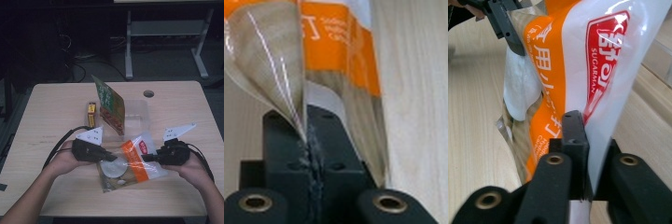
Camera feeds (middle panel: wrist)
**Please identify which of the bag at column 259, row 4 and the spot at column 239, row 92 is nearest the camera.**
The bag at column 259, row 4.

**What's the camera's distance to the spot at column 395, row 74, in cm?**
25.6 centimetres.

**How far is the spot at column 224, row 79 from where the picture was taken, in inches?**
9.0 inches.

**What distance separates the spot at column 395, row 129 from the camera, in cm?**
23.3 centimetres.

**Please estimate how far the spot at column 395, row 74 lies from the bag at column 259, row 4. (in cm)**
16.0 centimetres.

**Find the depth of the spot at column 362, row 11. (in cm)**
18.5 centimetres.

